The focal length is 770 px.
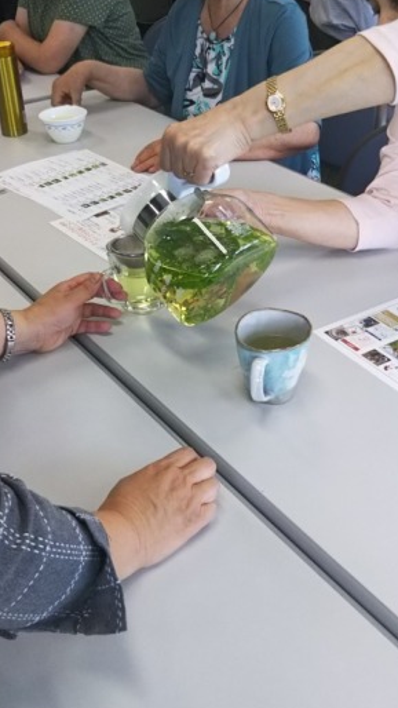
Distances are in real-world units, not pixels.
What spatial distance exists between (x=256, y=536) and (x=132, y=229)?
1.61 feet

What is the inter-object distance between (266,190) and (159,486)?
80 cm

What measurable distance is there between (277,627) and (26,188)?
41.4 inches

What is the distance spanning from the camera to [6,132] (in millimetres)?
1708

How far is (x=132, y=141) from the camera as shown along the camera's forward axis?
1648mm

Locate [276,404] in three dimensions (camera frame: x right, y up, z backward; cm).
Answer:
(9, -6, -87)

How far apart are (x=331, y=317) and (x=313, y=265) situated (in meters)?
0.16

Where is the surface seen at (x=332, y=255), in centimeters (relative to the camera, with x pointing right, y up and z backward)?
(20, 15, -117)

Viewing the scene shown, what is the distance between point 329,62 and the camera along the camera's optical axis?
94 centimetres

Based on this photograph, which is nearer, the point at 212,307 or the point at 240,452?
the point at 240,452

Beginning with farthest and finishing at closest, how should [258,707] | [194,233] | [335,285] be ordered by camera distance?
[335,285]
[194,233]
[258,707]

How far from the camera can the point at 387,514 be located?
0.72 metres

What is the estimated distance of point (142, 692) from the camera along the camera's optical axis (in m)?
0.60

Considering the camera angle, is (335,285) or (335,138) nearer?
(335,285)

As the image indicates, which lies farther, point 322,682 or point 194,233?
point 194,233

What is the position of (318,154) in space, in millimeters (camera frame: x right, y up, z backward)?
(294, 488, -1861)

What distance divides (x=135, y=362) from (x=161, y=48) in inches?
47.2

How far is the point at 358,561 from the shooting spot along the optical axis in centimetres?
68

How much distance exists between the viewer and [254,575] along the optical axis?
681mm

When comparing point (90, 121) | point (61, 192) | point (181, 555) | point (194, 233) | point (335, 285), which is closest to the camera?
point (181, 555)

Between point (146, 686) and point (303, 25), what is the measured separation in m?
1.45

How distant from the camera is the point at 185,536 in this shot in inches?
28.1

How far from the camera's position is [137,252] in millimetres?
1048
